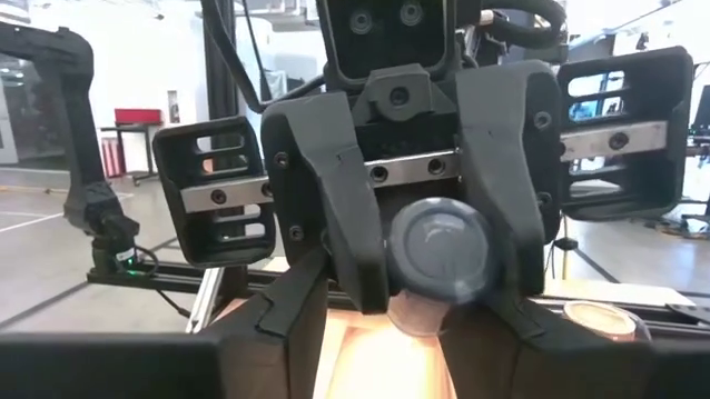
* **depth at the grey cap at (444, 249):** 7.6 centimetres
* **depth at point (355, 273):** 7.8 centimetres
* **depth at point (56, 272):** 242.2 centimetres
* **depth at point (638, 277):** 263.2 centimetres
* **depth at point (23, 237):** 306.7 centimetres
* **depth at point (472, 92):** 10.4 centimetres
